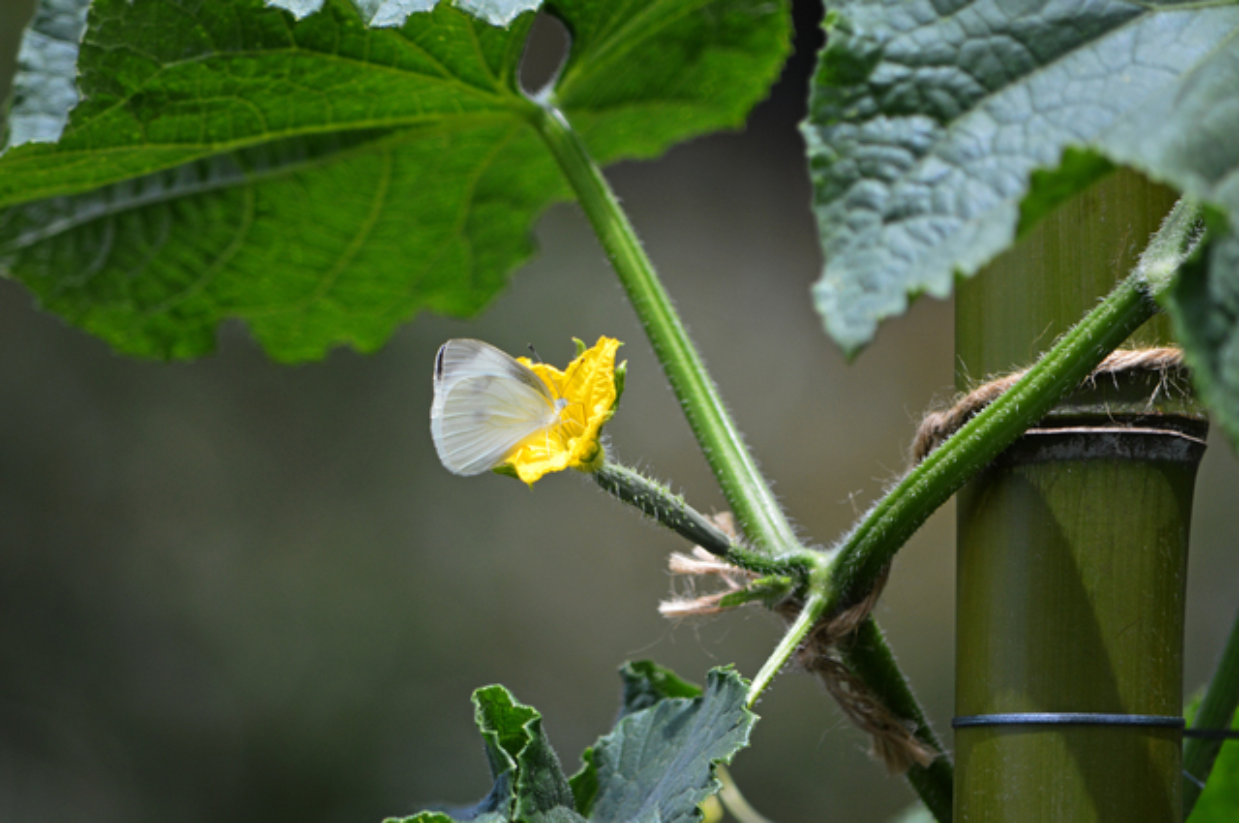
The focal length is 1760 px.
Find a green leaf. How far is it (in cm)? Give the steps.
Pixel: (634, 701)
Edge pixels: (577, 810), (664, 669)
Size in the image = √((664 − 577)² + (810 − 669)²) = 166 px
True size ≈ 3.8 cm
Depth = focal length × true size / size in the image = 1760 × 3.8 / 166 = 40.3 cm
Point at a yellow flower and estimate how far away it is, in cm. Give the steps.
Pixel: (575, 415)
Edge pixels: (531, 483), (612, 339)
Size in the image = √((612 − 531)² + (483 − 339)²) = 165 px
True size ≈ 3.3 cm
Depth = focal length × true size / size in the image = 1760 × 3.3 / 165 = 35.2 cm
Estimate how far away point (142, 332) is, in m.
0.497
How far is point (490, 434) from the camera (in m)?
0.349
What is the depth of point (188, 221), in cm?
47.1
